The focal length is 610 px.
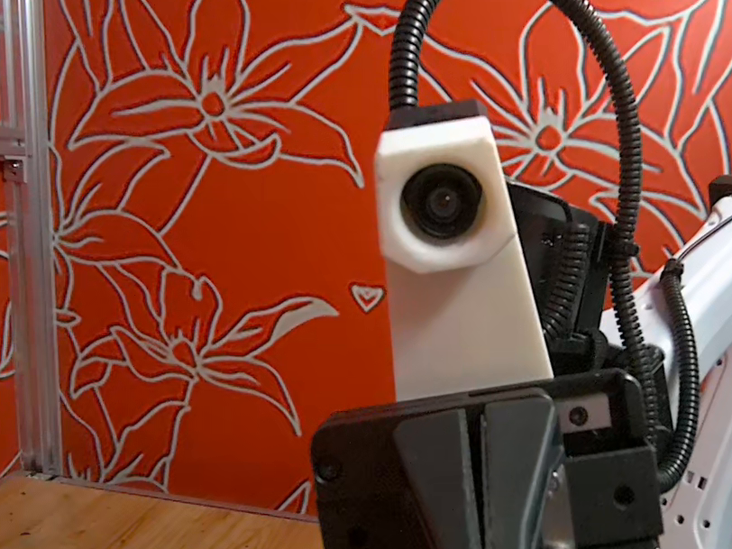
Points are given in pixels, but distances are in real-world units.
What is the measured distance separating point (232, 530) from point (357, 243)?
1.157 ft

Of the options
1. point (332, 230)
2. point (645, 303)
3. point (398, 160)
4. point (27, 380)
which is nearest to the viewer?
point (398, 160)

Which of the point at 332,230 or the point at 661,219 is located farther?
the point at 332,230

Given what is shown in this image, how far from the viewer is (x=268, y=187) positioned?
808 mm

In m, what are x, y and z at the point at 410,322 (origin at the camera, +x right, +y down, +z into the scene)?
(0.014, 0.014, 0.179)

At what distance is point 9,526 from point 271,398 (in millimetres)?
307

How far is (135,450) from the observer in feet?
2.995

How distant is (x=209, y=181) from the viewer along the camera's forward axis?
2.724 ft

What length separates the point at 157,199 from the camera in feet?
2.804

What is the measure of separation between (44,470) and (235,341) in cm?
32.9

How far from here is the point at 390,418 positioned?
0.561 ft

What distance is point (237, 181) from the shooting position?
819 millimetres

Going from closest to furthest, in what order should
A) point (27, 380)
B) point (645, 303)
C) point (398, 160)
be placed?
point (398, 160) → point (645, 303) → point (27, 380)

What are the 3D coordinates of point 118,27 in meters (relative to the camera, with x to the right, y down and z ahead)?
(-0.294, -0.281, 0.840)

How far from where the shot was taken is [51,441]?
3.045 ft

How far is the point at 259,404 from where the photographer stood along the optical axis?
2.792 feet

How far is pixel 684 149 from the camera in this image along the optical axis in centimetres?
65.6

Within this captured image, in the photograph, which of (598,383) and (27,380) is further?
(27,380)

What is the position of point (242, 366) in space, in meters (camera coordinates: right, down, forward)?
(-0.157, 0.118, 0.851)

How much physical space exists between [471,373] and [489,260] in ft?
0.106

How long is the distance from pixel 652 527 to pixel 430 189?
0.353 feet

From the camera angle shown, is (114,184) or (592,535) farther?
(114,184)

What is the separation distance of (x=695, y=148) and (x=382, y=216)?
2.060ft
